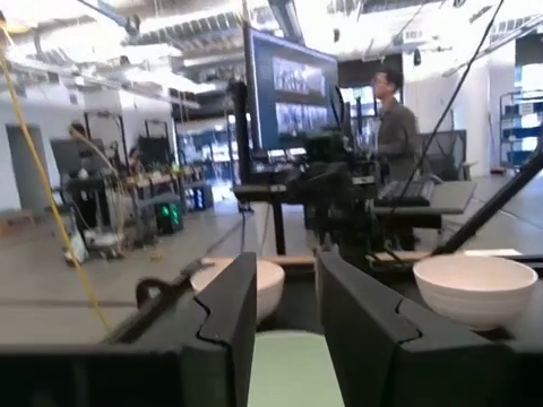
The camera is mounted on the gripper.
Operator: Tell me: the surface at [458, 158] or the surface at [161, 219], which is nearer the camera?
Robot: the surface at [458, 158]
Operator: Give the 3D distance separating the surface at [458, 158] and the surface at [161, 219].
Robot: approx. 3.1 m
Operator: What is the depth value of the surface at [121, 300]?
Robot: approx. 2.6 m
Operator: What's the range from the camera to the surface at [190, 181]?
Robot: approx. 4.9 m
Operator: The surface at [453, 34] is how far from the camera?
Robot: approx. 4.6 m
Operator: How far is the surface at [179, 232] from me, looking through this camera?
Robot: approx. 4.6 m
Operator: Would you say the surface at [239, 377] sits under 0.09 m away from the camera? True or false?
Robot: true
